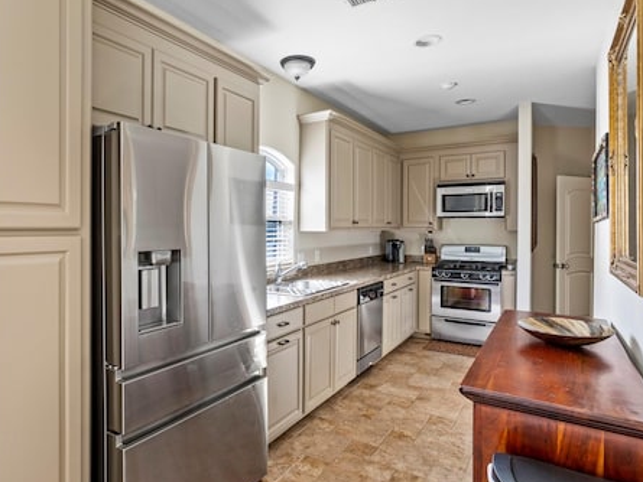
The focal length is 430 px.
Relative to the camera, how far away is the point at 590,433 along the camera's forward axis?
139 centimetres

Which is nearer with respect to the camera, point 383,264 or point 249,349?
point 249,349

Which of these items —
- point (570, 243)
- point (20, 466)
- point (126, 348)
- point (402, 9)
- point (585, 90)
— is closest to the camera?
point (20, 466)

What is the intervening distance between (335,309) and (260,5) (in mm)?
2216

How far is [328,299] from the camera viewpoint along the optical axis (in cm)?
335

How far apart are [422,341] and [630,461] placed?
4185 mm

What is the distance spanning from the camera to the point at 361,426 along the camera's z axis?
3149 millimetres

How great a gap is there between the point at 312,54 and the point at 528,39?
4.91 feet

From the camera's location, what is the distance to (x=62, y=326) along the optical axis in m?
1.39

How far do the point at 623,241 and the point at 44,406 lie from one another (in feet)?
7.59

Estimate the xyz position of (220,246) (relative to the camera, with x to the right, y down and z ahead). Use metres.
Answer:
(-0.49, 0.02, 2.01)

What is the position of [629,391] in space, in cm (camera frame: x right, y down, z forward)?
(96, 48, 153)

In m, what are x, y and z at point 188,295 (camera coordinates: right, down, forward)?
(-0.58, 0.24, 1.83)

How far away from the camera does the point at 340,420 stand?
3.21 m

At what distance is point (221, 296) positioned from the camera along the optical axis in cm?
202

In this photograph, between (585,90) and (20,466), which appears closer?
(20,466)

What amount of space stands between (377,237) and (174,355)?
15.2 ft

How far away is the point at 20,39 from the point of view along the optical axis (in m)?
1.22

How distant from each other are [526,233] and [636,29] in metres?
3.34

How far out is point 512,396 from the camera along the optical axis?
147cm

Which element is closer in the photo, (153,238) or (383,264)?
(153,238)

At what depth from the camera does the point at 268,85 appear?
3631mm

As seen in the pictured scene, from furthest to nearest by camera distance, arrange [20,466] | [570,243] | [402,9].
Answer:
[570,243]
[402,9]
[20,466]
